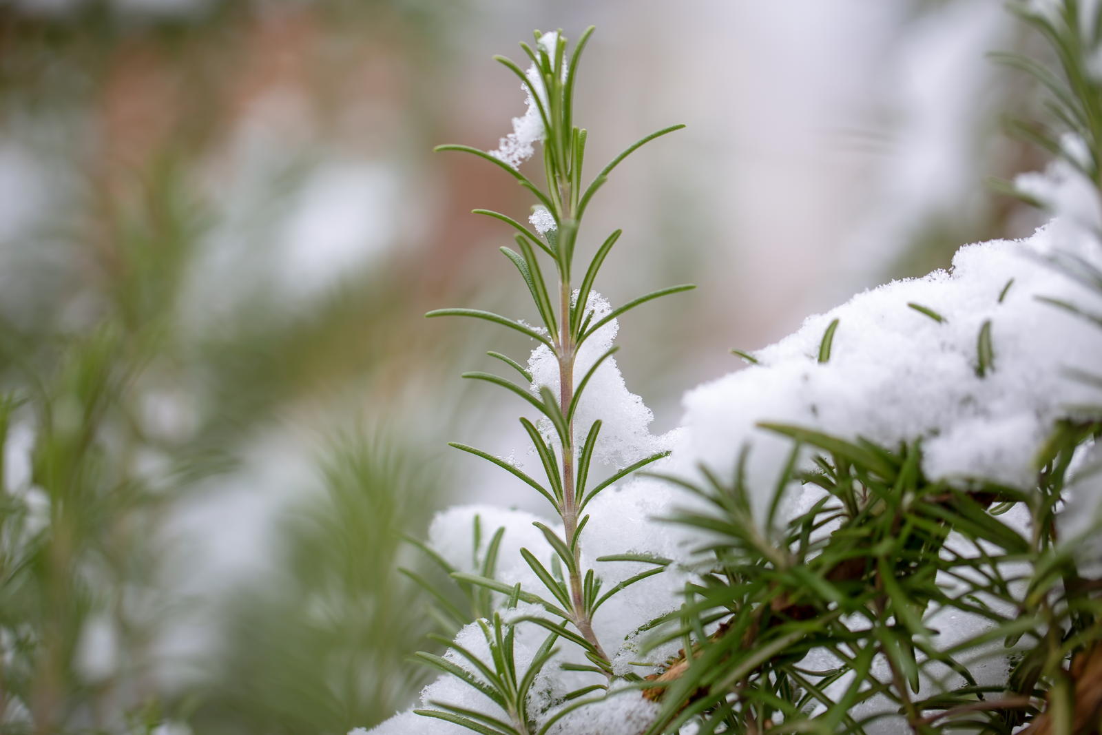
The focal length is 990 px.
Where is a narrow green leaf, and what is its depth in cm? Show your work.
Position in the image: (837, 448)
Edge pixels: (760, 423), (896, 472)
Size in pixels = sqrt((896 - 760)**2 + (472 - 423)**2) = 145 px
True size ~ 2.4 cm
Depth = focal length * true size / size in pixels = 990 * 2.4 / 145 = 16.4 cm
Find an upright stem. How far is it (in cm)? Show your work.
Position in the image: (567, 465)
Edge pixels: (565, 198), (600, 657)
Size in pixels = sqrt((600 - 565)**2 + (657 - 198)**2) = 460 px
True size ~ 9.5 cm
Depth = focal length * true size / size in pixels = 990 * 9.5 / 460 = 20.4 cm
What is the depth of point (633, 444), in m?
0.213
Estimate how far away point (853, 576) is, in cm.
17.6
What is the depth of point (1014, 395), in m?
0.165
